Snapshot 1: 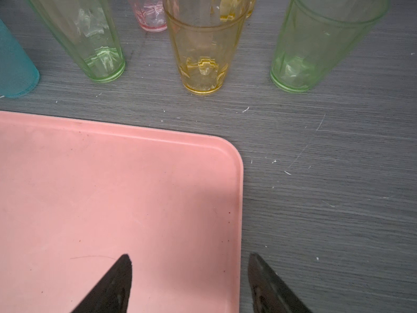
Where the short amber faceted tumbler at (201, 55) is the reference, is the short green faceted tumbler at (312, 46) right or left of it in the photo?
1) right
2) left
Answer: 1)
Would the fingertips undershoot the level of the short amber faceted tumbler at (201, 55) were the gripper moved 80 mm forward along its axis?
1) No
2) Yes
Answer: 2)
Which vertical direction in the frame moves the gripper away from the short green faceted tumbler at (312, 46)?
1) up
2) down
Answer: 2)
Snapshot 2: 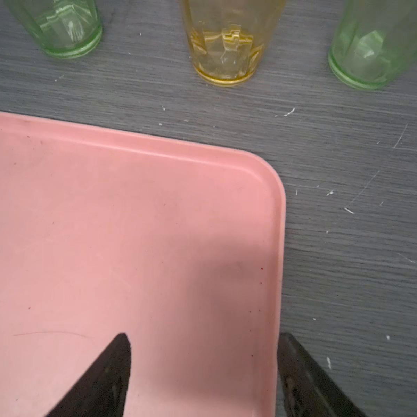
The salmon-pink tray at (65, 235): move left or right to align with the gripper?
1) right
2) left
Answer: 1)
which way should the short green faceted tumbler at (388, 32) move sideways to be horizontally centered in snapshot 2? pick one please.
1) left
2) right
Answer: 1)
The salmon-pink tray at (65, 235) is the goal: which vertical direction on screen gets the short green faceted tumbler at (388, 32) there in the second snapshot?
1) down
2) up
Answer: 1)
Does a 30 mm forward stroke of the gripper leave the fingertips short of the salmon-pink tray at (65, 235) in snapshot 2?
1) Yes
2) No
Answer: 1)
